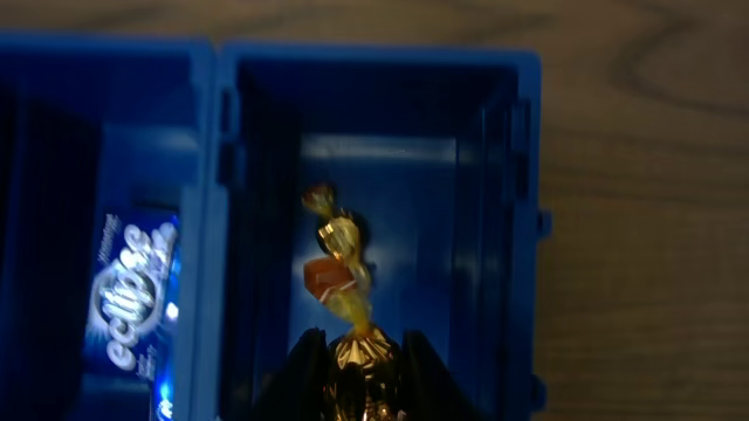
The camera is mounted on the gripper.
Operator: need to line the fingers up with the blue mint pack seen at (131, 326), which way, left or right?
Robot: Left.
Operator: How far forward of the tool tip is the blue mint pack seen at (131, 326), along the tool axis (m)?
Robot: Looks like 0.049 metres.
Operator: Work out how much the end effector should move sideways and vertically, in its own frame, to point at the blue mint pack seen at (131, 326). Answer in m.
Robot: The gripper should go 0.108 metres left and 0.050 metres down.
